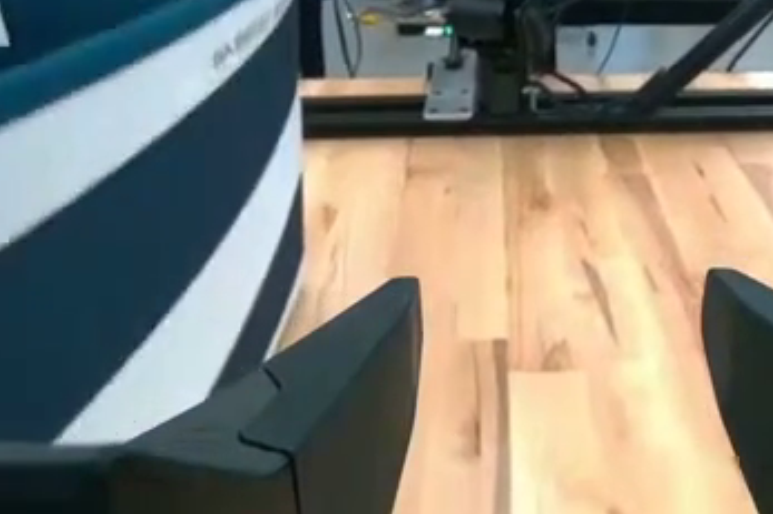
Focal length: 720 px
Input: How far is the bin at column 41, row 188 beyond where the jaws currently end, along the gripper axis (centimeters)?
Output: Around 6.2 centimeters
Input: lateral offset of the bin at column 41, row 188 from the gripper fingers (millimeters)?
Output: Left 118 millimeters
